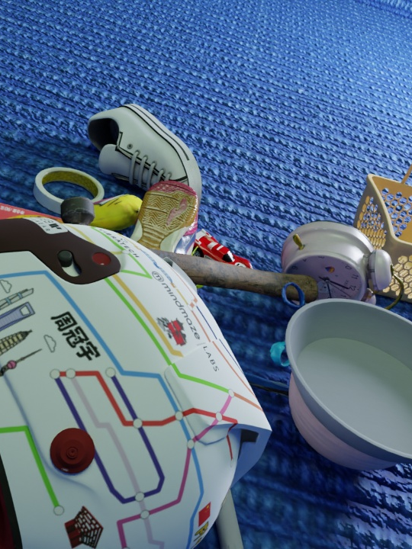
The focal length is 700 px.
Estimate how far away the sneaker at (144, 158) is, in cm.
100.0
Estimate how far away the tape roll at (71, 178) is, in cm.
94.3
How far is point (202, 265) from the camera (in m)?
0.739
